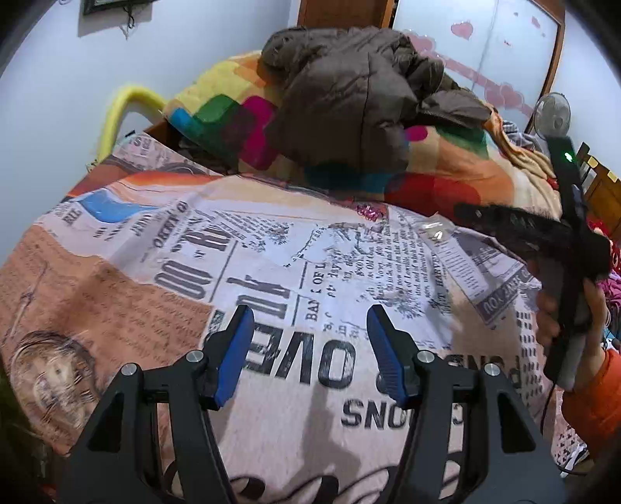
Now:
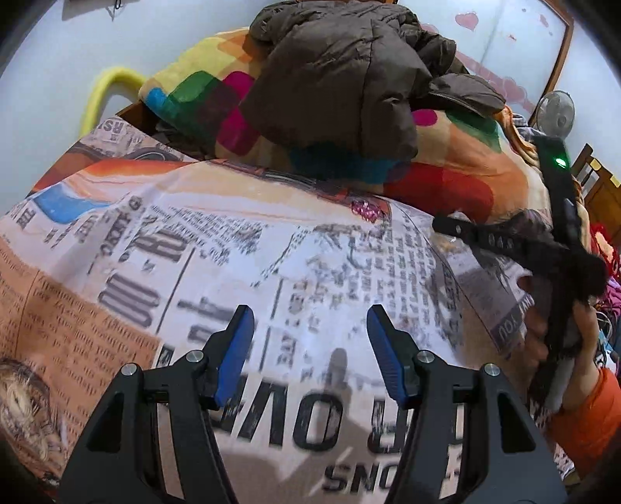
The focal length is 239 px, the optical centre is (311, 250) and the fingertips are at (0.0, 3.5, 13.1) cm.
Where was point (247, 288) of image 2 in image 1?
[281, 268]
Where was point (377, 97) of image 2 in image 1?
[373, 124]
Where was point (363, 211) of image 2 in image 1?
[366, 212]
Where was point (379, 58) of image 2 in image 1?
[374, 91]
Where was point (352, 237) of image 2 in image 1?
[358, 231]
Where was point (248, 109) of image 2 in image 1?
[272, 135]
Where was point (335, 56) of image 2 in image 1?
[340, 91]
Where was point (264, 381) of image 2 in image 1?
[296, 332]
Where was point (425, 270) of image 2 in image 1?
[417, 256]
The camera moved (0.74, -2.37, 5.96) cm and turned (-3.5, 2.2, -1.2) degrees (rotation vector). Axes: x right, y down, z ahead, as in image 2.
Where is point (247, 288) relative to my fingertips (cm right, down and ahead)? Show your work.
Match in image 1: (281, 268)
Lens distortion: small
Corrected for the turn = (281, 268) rotated by (3.5, -2.2, 1.2) degrees = (271, 253)
Parallax in y = 253 - 288 = -35 px
Pixels from centre = 253 - 250 = 3 px
Depth = (focal length * move down - pixels from centre * move ahead) / parallax = (239 * (-2.37) - 3 * 5.96) / (-35) = (-566.43 - 17.88) / (-35) = -584.31 / (-35) = 16.7 cm
Right of the camera: about -4.6 cm
Down from the camera: about 2.8 cm
From the fingertips = (right, down, depth) - fingertips = (-4.6, 2.8, 16.7) - (0.0, 3.5, 13.1) = (-4.6, -0.7, 3.6) cm
Between the fingers? no
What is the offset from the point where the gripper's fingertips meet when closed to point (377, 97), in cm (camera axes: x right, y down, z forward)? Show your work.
Match in image 1: (373, 124)
Lens distortion: too large to triangulate
Depth by eye: about 16.8 cm
Right of the camera: about 5.6 cm
Down from the camera: about -13.1 cm
From the fingertips = (right, down, depth) - fingertips = (5.6, -13.1, 16.8) - (0.0, 3.5, 13.1) = (5.6, -16.6, 3.7) cm
Between the fingers? no
